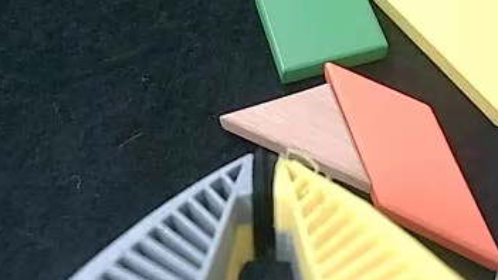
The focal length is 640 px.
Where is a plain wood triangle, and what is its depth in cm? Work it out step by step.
Pixel: (297, 125)
Edge pixels: (294, 152), (324, 84)
Size in pixels = √((324 − 294)² + (152 − 84)²) = 74 px
Physical size ≈ 2.3 cm
Depth = focal length × physical size ÷ size in pixels = 640 × 2.3 ÷ 74 = 19.9 cm
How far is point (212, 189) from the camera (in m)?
0.119
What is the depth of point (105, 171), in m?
0.182
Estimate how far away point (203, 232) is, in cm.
11.0
